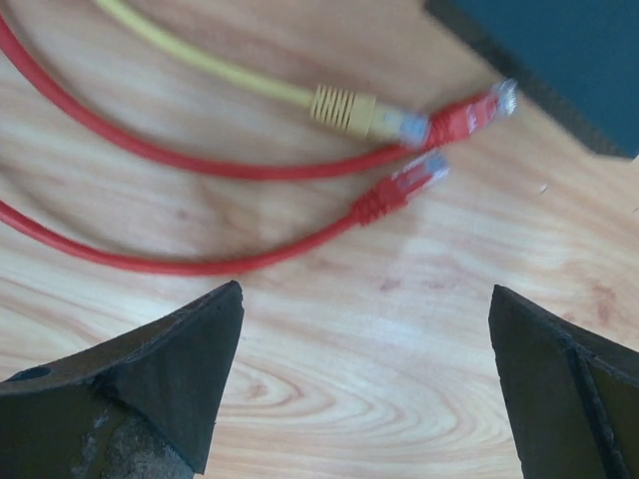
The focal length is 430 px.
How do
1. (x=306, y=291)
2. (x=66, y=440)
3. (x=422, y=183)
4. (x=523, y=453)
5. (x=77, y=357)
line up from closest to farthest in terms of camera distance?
(x=66, y=440), (x=77, y=357), (x=523, y=453), (x=422, y=183), (x=306, y=291)

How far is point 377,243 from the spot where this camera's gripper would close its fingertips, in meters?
0.04

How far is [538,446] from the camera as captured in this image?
0.330ft

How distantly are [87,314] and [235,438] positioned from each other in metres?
0.09

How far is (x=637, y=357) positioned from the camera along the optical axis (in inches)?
3.19

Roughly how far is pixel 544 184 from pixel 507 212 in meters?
0.02

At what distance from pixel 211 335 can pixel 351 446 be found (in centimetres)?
12.8

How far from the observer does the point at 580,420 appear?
0.08 meters

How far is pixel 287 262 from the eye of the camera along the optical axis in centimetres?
18.4

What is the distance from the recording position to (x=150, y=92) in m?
0.16

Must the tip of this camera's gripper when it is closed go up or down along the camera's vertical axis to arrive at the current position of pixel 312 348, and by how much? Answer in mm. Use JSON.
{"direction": "down", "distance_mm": 31}

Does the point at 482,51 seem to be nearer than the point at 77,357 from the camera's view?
No

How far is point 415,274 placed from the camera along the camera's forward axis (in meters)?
0.19

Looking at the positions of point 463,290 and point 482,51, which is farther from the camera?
point 463,290

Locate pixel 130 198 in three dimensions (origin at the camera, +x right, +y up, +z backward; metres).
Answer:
(-0.071, 0.016, -0.173)

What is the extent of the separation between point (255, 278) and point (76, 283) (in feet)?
0.23

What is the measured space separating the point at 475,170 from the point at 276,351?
118 mm

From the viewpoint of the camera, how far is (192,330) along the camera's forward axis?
0.11 meters

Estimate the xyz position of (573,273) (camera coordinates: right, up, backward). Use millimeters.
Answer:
(123, -17, -196)

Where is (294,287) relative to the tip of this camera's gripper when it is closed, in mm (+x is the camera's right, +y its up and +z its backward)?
(-26, -2, -39)

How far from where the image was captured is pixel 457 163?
177 millimetres

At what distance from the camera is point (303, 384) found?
0.20 m

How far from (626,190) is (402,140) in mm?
115

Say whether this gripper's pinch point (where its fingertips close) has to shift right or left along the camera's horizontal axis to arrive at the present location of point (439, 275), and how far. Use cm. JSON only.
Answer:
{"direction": "right", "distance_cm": 3.9}

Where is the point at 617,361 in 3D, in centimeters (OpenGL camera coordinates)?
(5.9, -2.4, -7.8)

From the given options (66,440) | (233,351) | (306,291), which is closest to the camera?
(66,440)

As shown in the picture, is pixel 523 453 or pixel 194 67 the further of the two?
pixel 194 67
